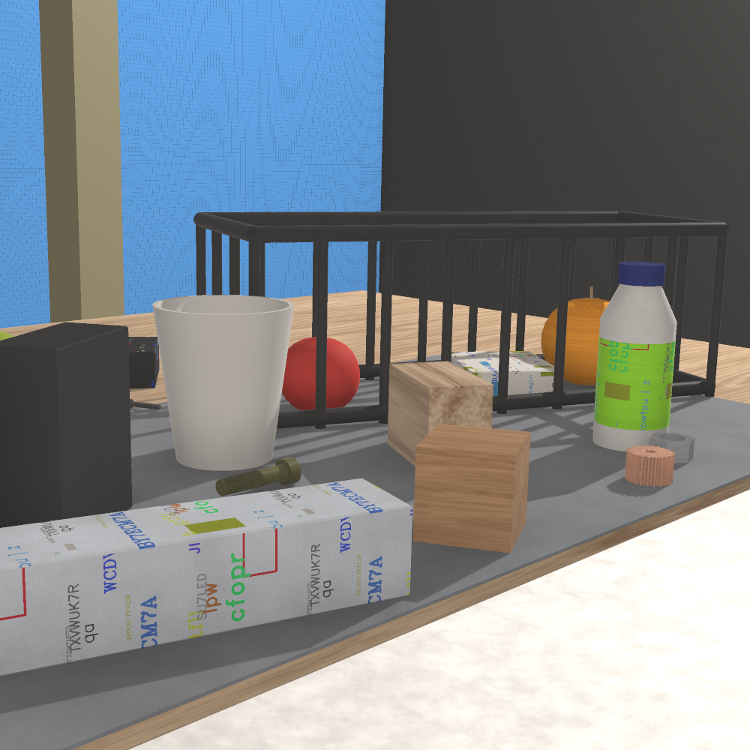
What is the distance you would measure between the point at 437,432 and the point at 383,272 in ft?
0.735

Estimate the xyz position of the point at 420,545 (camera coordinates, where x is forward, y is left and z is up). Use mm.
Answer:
(562, -23, -85)

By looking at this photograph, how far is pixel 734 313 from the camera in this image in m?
3.353

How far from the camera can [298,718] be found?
75.15 inches

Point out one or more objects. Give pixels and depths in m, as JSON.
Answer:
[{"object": "block", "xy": [433, 402], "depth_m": 0.672}, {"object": "bottle", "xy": [634, 360], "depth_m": 0.732}]

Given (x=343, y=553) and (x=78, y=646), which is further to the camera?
(x=343, y=553)

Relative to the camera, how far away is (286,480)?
65.2 centimetres

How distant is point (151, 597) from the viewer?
0.439 meters

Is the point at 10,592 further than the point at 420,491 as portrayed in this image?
No

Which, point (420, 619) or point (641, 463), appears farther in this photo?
point (641, 463)

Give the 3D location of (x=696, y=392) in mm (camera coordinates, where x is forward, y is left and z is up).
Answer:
(907, -258, -14)

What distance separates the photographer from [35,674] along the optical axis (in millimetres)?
419

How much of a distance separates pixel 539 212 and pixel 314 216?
20.9 centimetres

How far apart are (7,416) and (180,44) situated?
313.3 centimetres

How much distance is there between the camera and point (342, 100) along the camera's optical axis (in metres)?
4.008

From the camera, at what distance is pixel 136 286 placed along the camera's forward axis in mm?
3478

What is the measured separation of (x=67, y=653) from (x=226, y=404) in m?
0.258

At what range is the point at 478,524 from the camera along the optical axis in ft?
1.825
